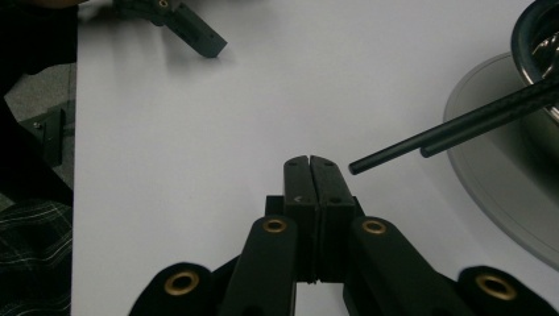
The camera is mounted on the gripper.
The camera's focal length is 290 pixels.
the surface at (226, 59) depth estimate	0.224 metres.
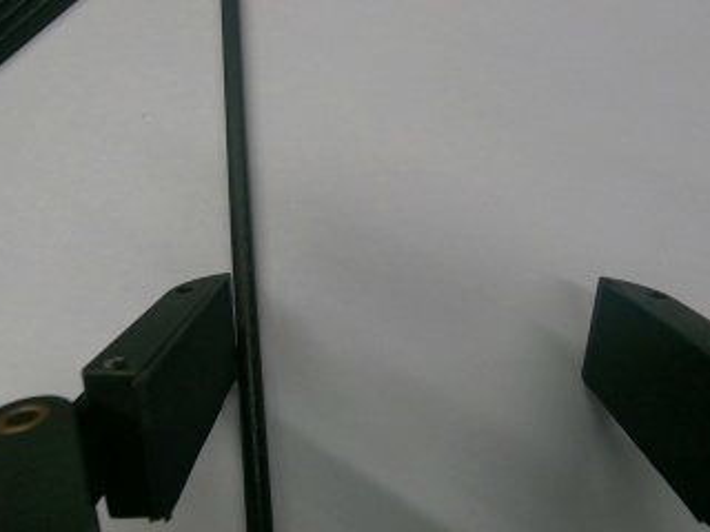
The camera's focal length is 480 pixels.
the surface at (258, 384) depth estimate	0.109 metres.
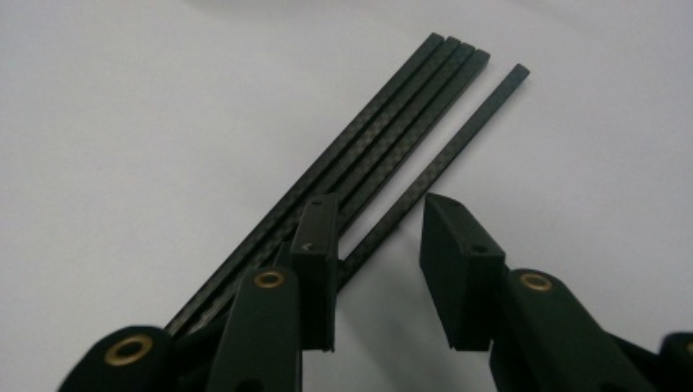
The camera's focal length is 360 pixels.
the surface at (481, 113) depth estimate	0.131 metres.
